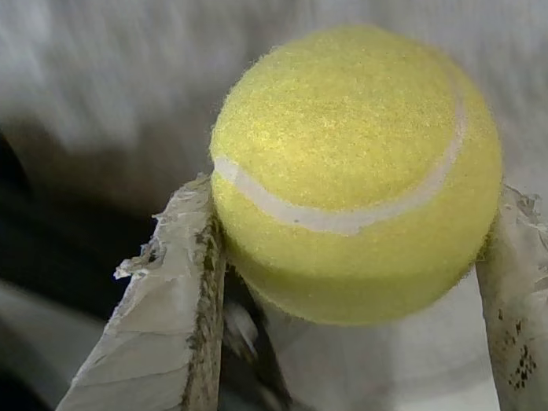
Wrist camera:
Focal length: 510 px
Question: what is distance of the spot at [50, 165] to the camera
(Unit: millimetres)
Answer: I'd say 535 millimetres.

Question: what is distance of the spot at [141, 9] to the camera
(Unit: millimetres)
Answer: I'd say 456 millimetres.

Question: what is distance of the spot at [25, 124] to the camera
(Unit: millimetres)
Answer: I'd say 515 millimetres.

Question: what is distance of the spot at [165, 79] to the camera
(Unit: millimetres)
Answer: I'd say 484 millimetres.

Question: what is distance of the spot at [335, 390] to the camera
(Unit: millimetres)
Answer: I'd say 671 millimetres.

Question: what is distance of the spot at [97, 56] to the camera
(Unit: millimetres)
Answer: I'd say 478 millimetres.

